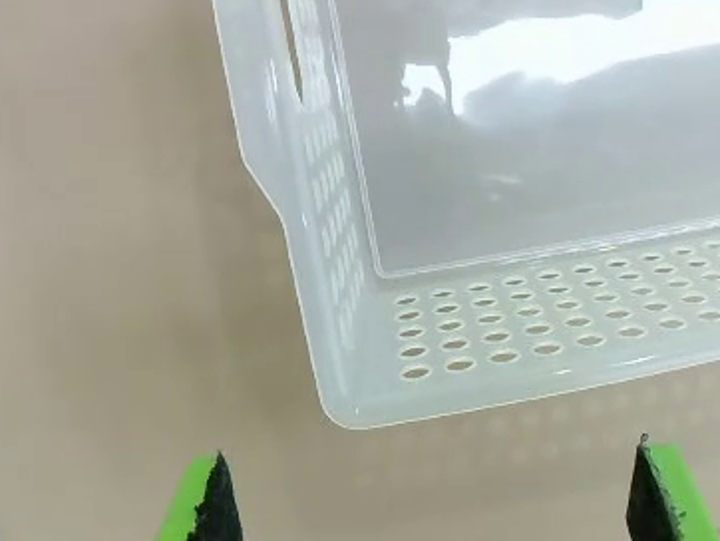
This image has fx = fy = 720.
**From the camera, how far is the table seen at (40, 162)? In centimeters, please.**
24 cm.

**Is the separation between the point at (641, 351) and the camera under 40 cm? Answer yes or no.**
Yes.

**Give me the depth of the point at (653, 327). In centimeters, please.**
19 cm.

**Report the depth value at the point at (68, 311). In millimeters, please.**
253 mm.

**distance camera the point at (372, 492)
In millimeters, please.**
271 mm.

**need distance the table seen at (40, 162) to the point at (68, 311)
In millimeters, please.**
56 mm.

